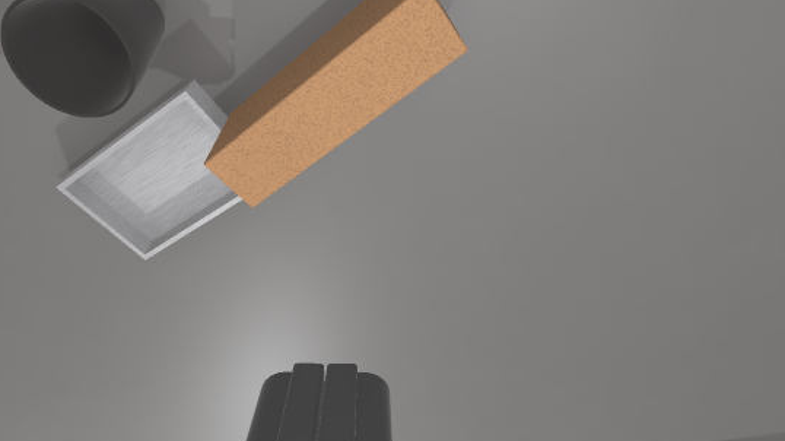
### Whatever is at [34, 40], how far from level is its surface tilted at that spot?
~84°

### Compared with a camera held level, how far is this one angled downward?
~55°

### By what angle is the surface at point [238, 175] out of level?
~0°

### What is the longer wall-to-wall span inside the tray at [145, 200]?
~13.3 centimeters

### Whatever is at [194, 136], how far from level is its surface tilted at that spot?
~0°

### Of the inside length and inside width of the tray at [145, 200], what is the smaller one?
~8.2 centimeters

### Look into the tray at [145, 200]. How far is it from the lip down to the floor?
~1.9 centimeters

